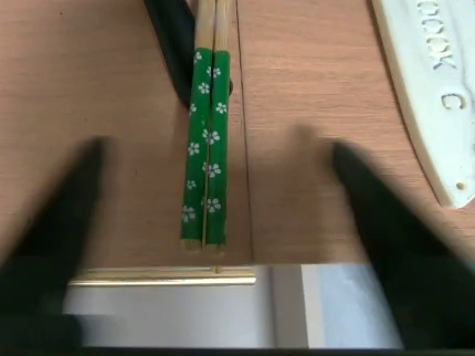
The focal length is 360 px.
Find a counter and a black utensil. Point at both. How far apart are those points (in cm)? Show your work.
Counter: at (7, 179), depth ≈ 14.5 cm
Black utensil: at (161, 24), depth ≈ 16.0 cm
Gap in the image plane ≈ 9.1 cm
Depth gap = 16.0 - 14.5 = 1.5 cm
Straight-line distance = √(gap in the image plane² + depth gap²) = √(9.1² + 1.5²) = 9.2 cm
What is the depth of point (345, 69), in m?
0.170
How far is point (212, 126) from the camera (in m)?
0.140
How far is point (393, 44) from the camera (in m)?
0.163
